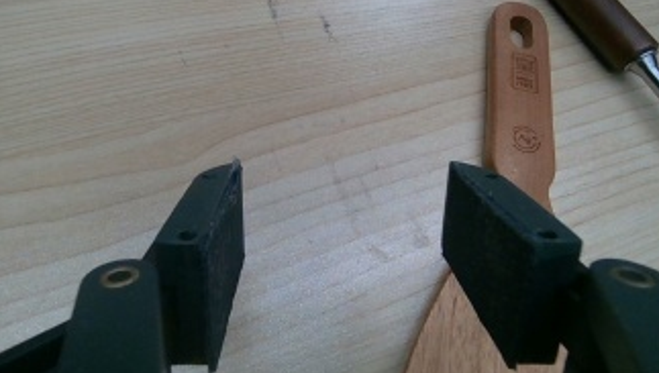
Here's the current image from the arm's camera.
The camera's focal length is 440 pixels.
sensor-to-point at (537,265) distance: 7.3 cm
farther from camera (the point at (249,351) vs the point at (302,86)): the point at (302,86)
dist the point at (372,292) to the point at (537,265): 7.9 cm
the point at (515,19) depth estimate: 20.3 cm
